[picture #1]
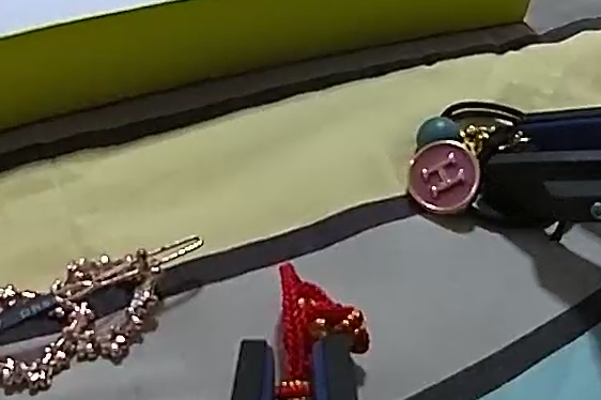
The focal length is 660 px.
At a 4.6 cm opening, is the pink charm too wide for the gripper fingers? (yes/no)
No

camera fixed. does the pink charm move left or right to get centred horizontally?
Left

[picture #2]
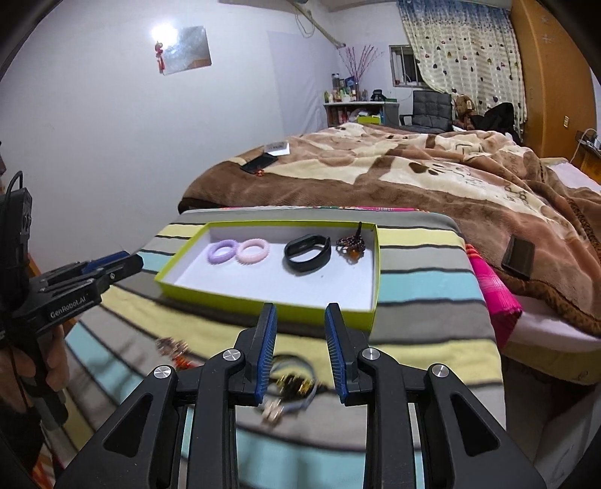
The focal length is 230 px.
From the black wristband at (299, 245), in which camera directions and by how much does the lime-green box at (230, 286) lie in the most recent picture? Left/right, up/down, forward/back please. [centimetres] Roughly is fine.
9 cm left / 5 cm down / 3 cm back

